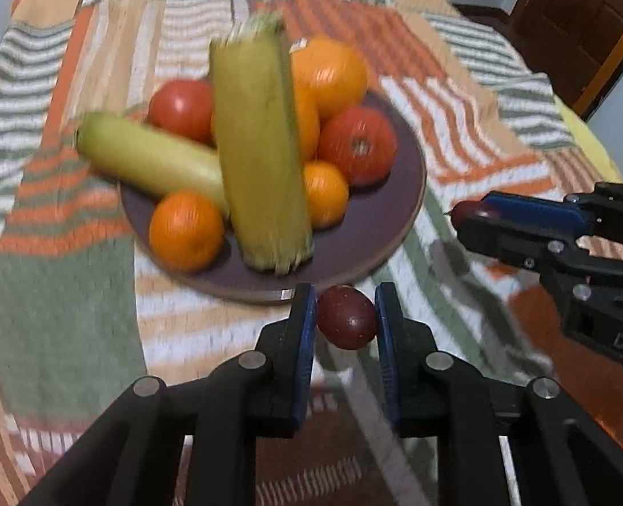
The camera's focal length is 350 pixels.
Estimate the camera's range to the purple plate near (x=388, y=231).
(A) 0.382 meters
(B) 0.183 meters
B
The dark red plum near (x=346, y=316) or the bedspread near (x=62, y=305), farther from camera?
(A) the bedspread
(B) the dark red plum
A
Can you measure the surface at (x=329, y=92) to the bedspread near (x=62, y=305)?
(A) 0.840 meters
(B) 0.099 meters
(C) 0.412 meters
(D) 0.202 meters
D
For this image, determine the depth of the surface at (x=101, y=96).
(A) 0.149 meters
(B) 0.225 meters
B
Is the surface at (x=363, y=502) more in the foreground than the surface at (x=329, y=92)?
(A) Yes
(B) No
A
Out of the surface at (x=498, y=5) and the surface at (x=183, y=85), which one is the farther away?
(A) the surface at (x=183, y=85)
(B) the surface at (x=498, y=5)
B
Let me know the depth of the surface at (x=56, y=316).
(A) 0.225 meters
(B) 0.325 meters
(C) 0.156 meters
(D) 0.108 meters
C
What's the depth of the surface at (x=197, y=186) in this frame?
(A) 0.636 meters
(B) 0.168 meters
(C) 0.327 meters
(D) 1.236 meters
B
